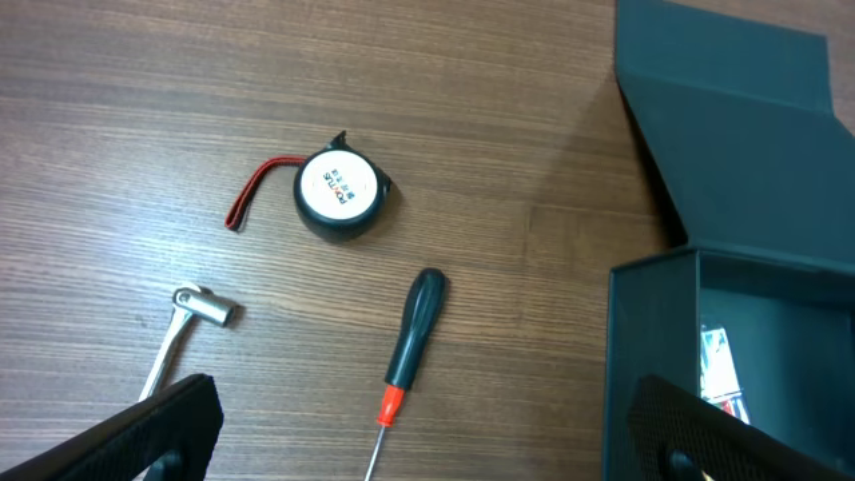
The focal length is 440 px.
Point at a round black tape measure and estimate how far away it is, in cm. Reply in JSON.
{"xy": [342, 187], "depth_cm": 25.6}
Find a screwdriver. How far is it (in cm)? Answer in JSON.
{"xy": [425, 295], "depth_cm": 26.9}
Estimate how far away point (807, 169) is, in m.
0.314
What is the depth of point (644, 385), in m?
0.091
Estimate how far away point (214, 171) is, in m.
0.285
